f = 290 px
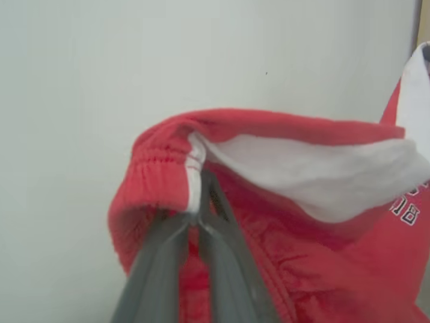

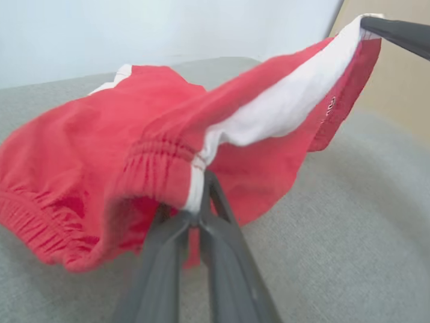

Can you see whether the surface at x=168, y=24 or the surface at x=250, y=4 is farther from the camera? surface at x=250, y=4
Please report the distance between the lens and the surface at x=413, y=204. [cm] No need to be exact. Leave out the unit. 39
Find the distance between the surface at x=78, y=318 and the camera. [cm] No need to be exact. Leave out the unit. 16
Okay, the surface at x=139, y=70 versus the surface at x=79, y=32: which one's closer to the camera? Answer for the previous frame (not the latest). surface at x=79, y=32
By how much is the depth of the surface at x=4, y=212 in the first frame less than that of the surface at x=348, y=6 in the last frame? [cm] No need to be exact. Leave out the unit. 91
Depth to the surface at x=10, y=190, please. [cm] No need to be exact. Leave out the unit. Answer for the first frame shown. 34
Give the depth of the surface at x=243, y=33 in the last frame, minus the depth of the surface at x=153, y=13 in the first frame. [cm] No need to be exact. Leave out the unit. 48
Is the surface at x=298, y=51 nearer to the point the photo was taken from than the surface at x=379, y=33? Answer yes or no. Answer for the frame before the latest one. Yes
